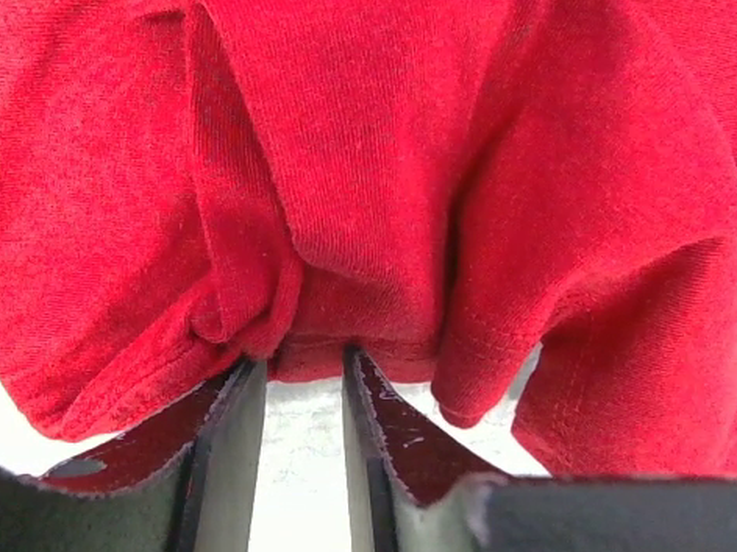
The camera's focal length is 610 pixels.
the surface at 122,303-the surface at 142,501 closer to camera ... the surface at 142,501
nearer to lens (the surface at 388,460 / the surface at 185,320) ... the surface at 388,460
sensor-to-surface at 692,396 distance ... 13.3 centimetres
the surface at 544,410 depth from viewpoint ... 15.8 centimetres
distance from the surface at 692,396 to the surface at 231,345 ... 10.0 centimetres
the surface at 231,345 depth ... 13.5 centimetres
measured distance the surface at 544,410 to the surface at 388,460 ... 9.1 centimetres
